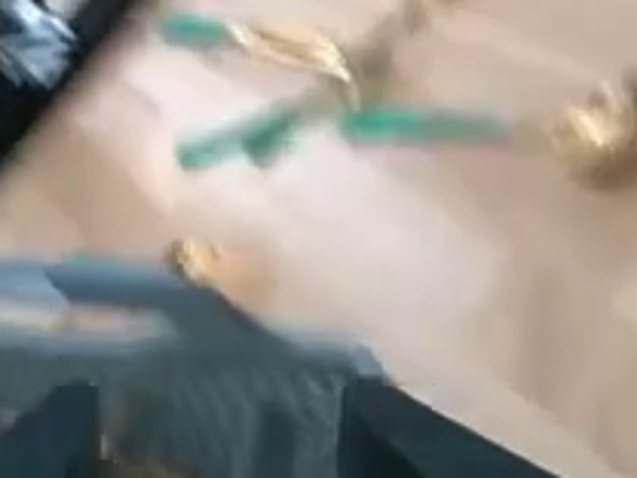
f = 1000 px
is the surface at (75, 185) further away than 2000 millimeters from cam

no

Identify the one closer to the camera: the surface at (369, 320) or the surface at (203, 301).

The surface at (203, 301) is nearer the lens.

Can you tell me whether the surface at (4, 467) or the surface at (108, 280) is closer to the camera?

The surface at (4, 467), I think.

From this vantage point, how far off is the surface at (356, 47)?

599 millimeters or so.

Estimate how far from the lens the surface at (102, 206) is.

680 millimeters.

